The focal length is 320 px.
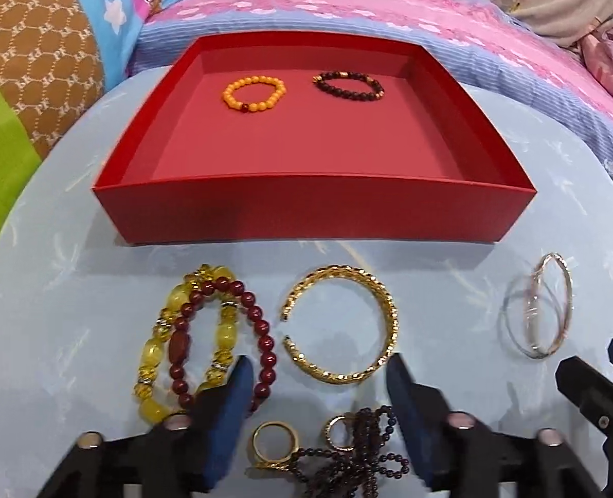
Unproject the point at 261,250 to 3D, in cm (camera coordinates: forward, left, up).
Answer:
(17.1, 2.4, 0.0)

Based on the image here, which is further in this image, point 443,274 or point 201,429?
point 443,274

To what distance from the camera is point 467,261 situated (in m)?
0.17

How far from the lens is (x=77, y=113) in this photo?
0.853 feet

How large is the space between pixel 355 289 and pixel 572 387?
11.9cm

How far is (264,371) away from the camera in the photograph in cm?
13.3

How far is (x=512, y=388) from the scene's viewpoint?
130 millimetres

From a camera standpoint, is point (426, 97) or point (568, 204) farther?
point (426, 97)

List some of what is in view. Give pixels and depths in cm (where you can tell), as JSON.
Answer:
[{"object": "bunched dark bead string", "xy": [348, 478]}, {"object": "yellow bead bracelet", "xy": [158, 350]}, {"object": "open gold cuff", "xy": [343, 324], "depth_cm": 15.0}]

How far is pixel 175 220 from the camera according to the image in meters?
0.15

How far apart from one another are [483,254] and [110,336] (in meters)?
0.22

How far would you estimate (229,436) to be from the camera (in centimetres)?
7.7

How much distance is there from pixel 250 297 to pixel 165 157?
137 millimetres

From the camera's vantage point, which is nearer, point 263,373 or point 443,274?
point 263,373

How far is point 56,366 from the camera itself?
4.91 inches

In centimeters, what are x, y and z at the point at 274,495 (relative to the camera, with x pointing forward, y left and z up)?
(10.3, 1.5, -10.3)

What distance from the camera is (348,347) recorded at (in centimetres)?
14.3

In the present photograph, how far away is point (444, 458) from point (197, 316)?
12.7 cm
